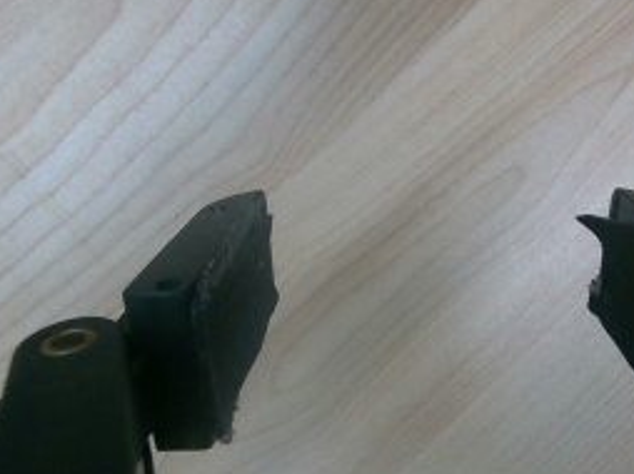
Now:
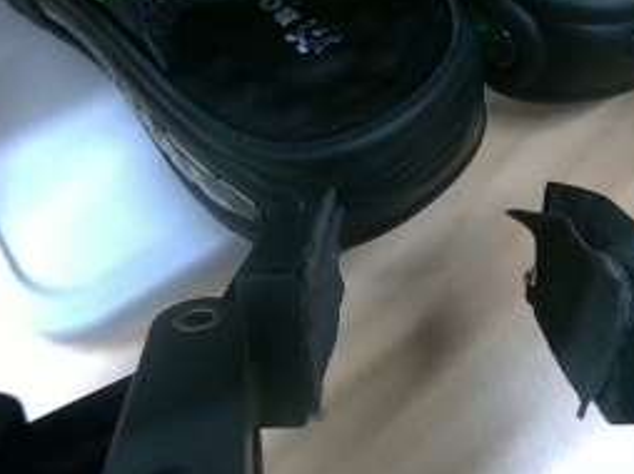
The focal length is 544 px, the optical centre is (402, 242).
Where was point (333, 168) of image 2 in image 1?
moved
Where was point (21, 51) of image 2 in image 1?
out of view
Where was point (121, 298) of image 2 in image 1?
out of view
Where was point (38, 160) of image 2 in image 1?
out of view
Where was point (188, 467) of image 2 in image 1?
on the gripper
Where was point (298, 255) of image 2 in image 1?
on the gripper
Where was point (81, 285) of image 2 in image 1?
out of view
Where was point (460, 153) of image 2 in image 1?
moved
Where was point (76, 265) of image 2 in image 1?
out of view
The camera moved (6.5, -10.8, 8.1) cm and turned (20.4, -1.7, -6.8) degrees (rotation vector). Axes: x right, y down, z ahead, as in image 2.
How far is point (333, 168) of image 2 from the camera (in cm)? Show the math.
Same point in image 1: it moved, so can't triangulate
Depth by eye ≈ 9.0 cm
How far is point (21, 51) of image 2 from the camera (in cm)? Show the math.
Same point in image 1: out of view, so can't triangulate
Depth by eye ≈ 14.6 cm
